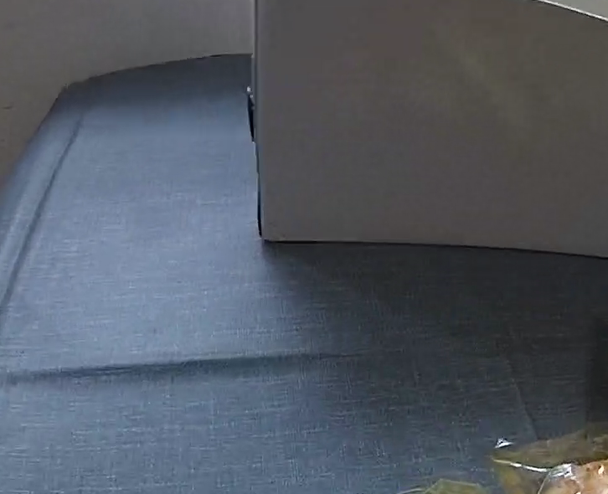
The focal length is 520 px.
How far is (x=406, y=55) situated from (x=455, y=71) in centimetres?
1.9

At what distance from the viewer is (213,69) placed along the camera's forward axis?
1.281 feet

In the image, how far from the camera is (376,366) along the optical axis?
17.9 cm

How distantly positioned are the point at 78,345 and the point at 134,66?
29.6cm

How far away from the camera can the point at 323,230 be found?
22.6 cm

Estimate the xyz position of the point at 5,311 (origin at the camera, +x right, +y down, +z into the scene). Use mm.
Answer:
(-129, 21, 195)

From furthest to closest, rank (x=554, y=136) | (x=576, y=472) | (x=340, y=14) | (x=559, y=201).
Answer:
(x=559, y=201) > (x=554, y=136) > (x=340, y=14) > (x=576, y=472)

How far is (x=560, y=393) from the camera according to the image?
173 mm

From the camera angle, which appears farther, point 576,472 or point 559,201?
point 559,201

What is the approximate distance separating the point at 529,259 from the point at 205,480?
6.93 inches

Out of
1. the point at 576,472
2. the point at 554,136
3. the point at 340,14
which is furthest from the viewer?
the point at 554,136

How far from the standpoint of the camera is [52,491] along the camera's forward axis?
0.451 ft

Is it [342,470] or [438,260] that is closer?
[342,470]

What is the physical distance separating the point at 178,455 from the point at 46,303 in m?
0.10

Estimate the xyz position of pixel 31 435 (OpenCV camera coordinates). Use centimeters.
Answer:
(-9.6, 6.0, 15.2)

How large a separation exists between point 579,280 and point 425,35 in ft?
0.45

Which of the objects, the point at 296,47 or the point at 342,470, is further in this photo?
the point at 296,47

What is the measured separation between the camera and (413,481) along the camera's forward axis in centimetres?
14.6

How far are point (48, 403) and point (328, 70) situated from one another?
0.15m

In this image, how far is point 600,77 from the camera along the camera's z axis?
6.77 inches

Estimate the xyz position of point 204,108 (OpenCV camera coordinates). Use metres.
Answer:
(-0.065, -0.095, 0.335)

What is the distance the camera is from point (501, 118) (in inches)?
7.41

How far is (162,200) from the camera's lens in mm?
253
